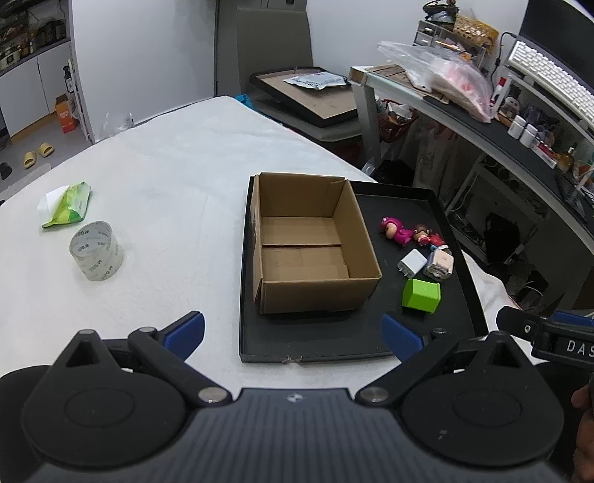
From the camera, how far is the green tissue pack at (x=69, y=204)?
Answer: ~42.1 cm.
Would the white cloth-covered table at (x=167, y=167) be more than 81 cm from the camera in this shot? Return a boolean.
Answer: False
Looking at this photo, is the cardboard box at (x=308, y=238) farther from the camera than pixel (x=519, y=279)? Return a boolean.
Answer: False
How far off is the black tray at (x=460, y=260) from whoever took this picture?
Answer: ~46.5 cm.
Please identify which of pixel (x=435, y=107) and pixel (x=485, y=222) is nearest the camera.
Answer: Pixel (x=435, y=107).
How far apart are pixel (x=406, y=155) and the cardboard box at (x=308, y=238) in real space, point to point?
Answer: ~77.9 cm.
